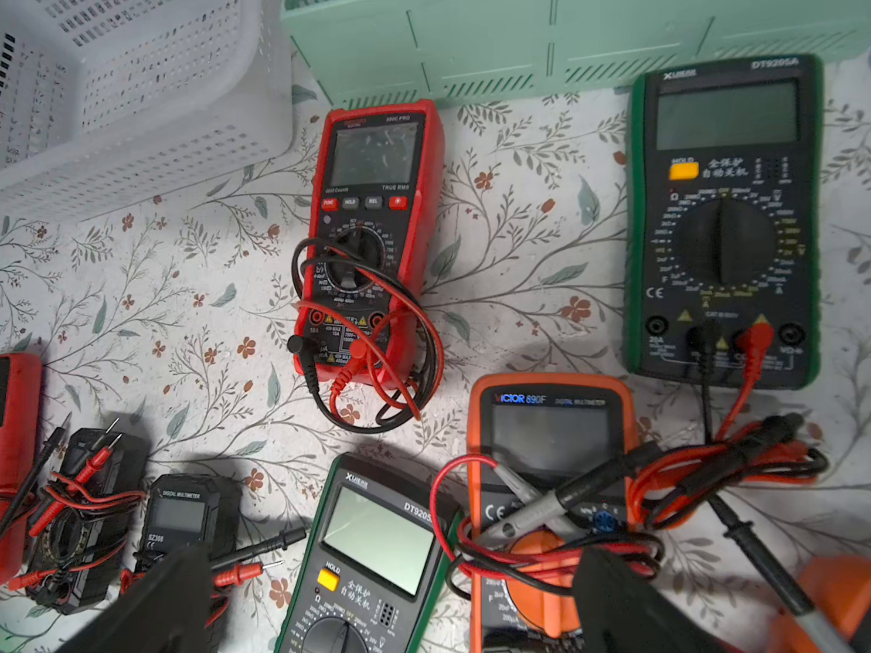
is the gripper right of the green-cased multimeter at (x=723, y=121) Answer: no
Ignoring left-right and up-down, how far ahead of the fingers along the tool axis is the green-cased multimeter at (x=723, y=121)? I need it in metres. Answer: 0.192
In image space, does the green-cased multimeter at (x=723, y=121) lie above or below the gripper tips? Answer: above
